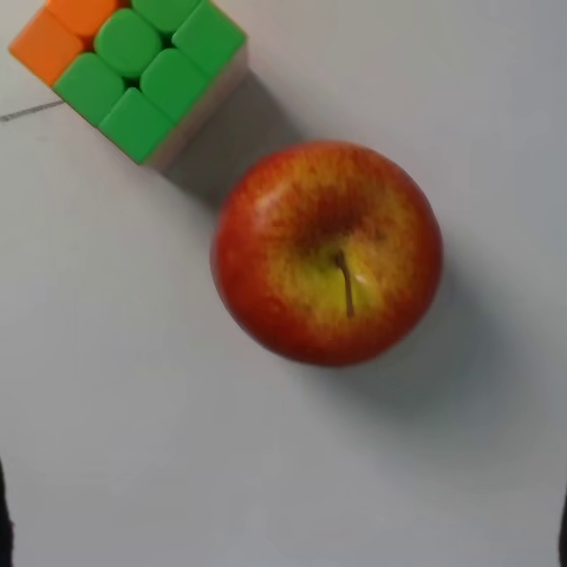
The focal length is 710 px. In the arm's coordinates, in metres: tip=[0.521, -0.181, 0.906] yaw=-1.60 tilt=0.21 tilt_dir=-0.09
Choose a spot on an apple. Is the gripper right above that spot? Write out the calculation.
Apple: pixel (328, 245)
Where the gripper would land: (269, 329)
Offset right in the image ~ 0.018 m
Offset up in the image ~ 0.026 m
Image right, in the arm's axes = (cos(yaw), sin(yaw)) = (cos(-1.60), sin(-1.60)) = (-0.029, -1.000)
Image up, in the arm's axes = (-sin(yaw), cos(yaw)) = (1.000, -0.029)
Move = offset right * image right + offset up * image up = 0.018 * (-0.029, -1.000) + 0.026 * (1.000, -0.029) = (0.025, -0.019) m
Goal = tip + move = (0.521, -0.181) + (0.025, -0.019) = (0.546, -0.200) m
Length of the move = sqrt(0.025**2 + (-0.019)**2) = 0.031 m
Lined up (within 0.02 m)? 0.031 >= 0.02, so no
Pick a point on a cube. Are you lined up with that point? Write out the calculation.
Cube: pixel (145, 67)
Where the gripper would land: (269, 329)
Offset right in the image ~ -0.038 m
Offset up in the image ~ 0.079 m
Image right, in the arm's axes = (cos(yaw), sin(yaw)) = (cos(-1.60), sin(-1.60)) = (-0.029, -1.000)
Image up, in the arm's axes = (-sin(yaw), cos(yaw)) = (1.000, -0.029)
Move = offset right * image right + offset up * image up = -0.038 * (-0.029, -1.000) + 0.079 * (1.000, -0.029) = (0.080, 0.036) m
Goal = tip + move = (0.521, -0.181) + (0.080, 0.036) = (0.601, -0.145) m
Length of the move = sqrt(0.080**2 + 0.036**2) = 0.088 m
Lined up (within 0.02 m)? 0.088 >= 0.02, so no
